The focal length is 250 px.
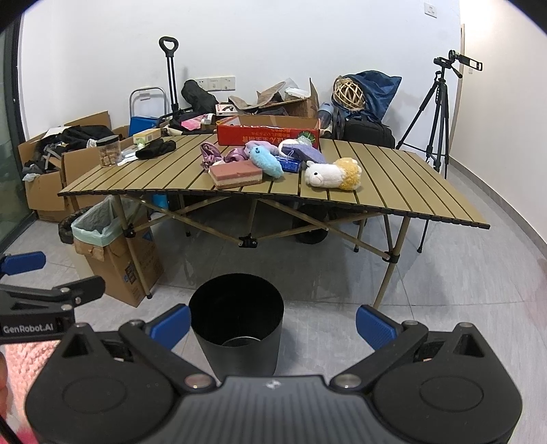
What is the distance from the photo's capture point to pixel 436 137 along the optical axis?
1.29 metres

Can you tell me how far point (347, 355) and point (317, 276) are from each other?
365 millimetres

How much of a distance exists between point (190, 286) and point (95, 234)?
16.94 inches

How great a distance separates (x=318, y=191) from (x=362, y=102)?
956 millimetres

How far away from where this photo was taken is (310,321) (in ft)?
2.75

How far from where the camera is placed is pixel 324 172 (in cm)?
49.3

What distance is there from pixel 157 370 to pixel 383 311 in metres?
0.94

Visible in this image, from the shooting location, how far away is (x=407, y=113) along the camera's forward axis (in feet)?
4.13

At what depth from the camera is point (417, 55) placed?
3.322ft

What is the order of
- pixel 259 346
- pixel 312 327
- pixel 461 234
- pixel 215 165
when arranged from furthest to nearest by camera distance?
1. pixel 461 234
2. pixel 312 327
3. pixel 215 165
4. pixel 259 346

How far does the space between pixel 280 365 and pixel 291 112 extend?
3.306 ft

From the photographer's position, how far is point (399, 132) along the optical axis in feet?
4.42

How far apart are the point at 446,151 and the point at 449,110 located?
364 millimetres

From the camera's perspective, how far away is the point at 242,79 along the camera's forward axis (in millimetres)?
1269

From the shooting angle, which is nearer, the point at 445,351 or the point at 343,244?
the point at 445,351

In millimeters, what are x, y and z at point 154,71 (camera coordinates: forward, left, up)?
(1225, 783, 1141)

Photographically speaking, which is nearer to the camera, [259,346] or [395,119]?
[259,346]

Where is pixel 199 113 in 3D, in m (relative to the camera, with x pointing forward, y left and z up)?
(1.187, 0.404, 0.711)

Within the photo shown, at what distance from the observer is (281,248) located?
1.16m

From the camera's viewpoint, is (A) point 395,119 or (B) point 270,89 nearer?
(B) point 270,89

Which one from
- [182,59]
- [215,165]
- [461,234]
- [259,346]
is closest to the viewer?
[259,346]

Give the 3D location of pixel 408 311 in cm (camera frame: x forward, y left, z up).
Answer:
(85.8, -51.6, -25.2)

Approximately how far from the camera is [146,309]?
0.85 metres
